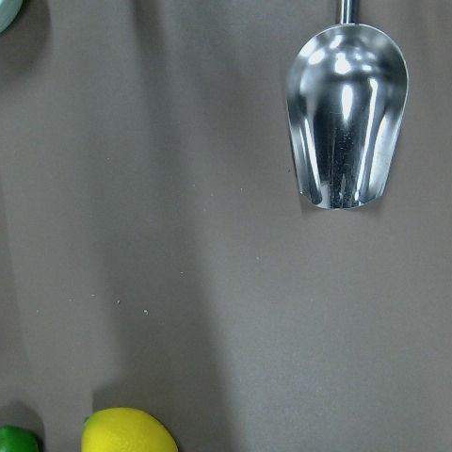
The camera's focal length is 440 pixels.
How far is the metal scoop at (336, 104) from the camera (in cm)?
35.0
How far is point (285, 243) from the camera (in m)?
0.388
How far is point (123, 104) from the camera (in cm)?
39.4
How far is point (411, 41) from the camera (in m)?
0.378
